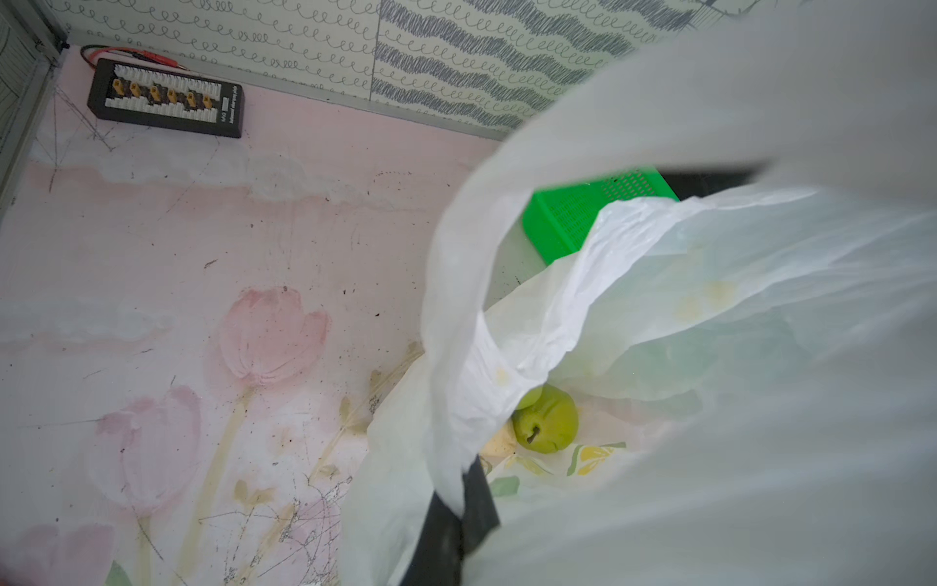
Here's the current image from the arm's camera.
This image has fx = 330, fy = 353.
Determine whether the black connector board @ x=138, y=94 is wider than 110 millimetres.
No
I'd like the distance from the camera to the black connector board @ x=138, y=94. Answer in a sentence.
The z-distance from the camera to the black connector board @ x=138, y=94 is 38.8 centimetres.
